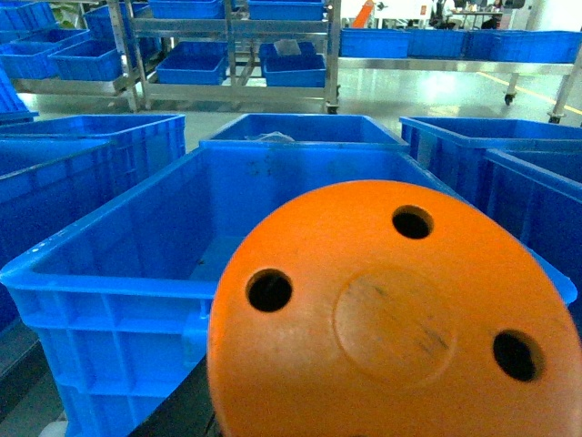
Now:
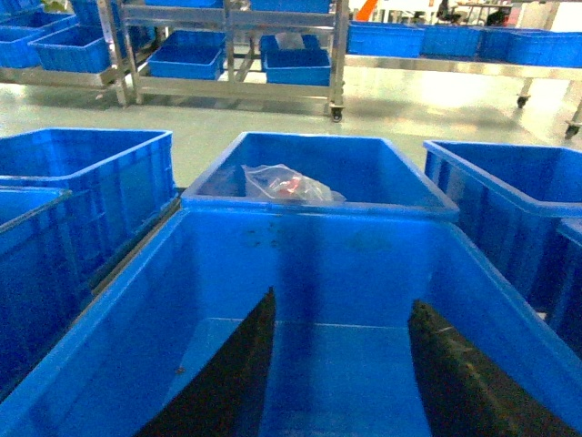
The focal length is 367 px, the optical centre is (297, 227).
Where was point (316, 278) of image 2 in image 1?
hidden
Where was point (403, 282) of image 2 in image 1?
hidden
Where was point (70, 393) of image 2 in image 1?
[143, 213]
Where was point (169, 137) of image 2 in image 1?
[183, 118]
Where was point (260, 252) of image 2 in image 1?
[259, 179]
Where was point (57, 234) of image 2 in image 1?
[106, 171]
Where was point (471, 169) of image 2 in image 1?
[430, 128]
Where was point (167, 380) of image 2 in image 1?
[193, 263]
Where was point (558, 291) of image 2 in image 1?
[488, 204]
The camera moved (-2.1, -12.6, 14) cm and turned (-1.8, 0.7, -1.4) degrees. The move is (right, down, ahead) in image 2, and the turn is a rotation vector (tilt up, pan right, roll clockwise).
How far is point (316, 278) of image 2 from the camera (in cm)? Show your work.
In image 1: hidden, so can't triangulate
Depth by eye ~ 45.6 cm
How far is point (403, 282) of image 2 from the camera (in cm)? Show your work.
In image 1: hidden, so can't triangulate
Depth by eye ~ 45.6 cm
